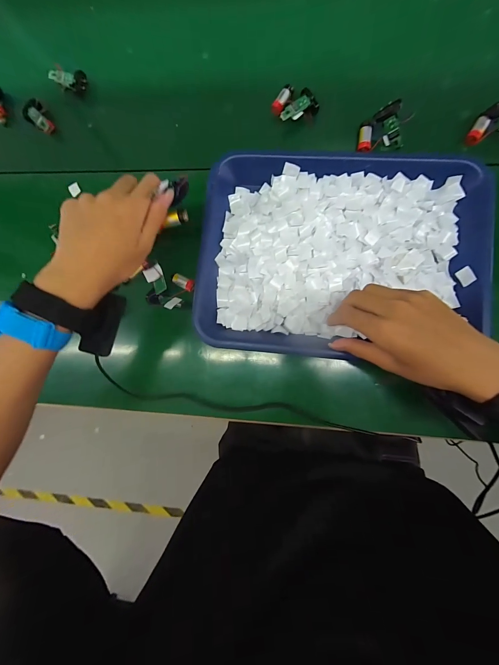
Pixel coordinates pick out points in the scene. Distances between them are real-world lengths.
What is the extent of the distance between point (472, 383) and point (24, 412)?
401 mm

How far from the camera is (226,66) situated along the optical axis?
45.0 centimetres

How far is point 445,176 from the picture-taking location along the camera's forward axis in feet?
1.06

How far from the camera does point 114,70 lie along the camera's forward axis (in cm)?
41.9

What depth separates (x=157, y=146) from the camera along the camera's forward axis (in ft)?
1.60

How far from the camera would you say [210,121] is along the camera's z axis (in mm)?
487

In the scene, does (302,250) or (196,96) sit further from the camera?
(196,96)

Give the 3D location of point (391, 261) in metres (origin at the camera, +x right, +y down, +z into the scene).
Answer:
(0.176, -0.089, 0.335)

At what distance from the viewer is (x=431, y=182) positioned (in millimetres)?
332

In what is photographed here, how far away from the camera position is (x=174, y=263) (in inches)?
21.34

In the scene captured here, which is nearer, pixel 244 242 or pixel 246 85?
pixel 244 242

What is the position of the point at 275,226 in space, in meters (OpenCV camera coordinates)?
(0.034, -0.137, 0.351)

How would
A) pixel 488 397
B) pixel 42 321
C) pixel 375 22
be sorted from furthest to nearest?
pixel 375 22 → pixel 42 321 → pixel 488 397

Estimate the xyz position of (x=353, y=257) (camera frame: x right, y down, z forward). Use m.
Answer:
(0.130, -0.096, 0.339)

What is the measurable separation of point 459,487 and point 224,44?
0.87 meters

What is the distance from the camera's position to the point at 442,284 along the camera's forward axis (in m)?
0.32

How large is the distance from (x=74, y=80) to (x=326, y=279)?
474mm

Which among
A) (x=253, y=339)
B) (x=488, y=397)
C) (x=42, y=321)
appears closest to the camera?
(x=488, y=397)

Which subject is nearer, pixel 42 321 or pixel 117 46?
pixel 42 321

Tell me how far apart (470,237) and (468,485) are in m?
0.46

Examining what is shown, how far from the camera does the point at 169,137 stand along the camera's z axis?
0.48m

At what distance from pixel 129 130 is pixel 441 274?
1.738 feet

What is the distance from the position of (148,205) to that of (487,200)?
0.38 m
